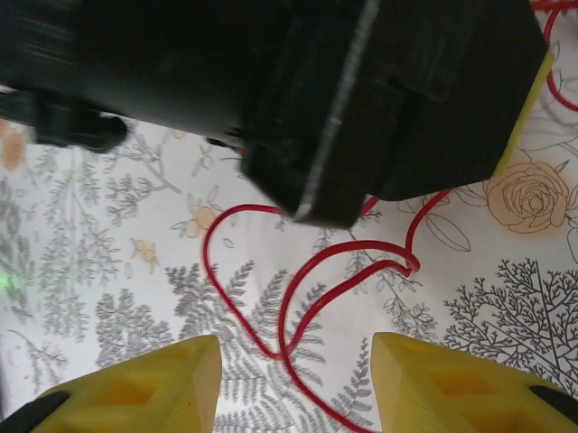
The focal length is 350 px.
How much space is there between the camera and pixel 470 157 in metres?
0.090

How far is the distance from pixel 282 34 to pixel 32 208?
0.848 feet

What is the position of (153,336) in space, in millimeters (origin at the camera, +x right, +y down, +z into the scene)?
(-75, 66, 192)

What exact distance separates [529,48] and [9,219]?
1.039ft

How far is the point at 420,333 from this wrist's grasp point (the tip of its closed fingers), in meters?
0.070

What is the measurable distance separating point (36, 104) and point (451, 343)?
5.78 inches

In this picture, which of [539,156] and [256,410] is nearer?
[539,156]

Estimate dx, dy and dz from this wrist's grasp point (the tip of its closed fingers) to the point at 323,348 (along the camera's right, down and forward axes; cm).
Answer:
(1.3, 2.3, 6.1)

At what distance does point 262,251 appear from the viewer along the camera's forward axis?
0.561ft

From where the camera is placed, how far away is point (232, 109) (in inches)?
2.62

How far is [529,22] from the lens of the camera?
0.267ft

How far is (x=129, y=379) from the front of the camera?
7.1cm

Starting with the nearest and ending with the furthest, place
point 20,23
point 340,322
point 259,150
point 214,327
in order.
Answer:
point 20,23
point 259,150
point 340,322
point 214,327

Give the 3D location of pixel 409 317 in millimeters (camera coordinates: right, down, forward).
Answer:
(48, 41, 142)

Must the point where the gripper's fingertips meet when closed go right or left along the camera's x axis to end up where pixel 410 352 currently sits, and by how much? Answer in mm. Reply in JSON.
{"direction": "right", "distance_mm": 25}

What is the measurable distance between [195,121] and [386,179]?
1.80 inches

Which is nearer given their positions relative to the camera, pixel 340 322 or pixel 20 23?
pixel 20 23

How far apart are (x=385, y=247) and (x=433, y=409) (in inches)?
3.71

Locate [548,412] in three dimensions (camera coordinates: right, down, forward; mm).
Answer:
(41, 32, 56)

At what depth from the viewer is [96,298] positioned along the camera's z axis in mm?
212

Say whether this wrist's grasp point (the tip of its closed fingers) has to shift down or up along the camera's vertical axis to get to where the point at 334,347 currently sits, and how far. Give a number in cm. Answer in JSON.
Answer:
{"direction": "down", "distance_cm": 2.2}

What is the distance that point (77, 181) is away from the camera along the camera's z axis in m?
0.229

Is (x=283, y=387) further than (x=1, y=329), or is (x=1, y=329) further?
(x=1, y=329)

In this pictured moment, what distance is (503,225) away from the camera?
0.132 meters

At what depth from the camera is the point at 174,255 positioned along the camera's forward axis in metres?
0.192

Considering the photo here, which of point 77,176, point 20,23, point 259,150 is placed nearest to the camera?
point 20,23

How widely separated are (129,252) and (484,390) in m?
0.191
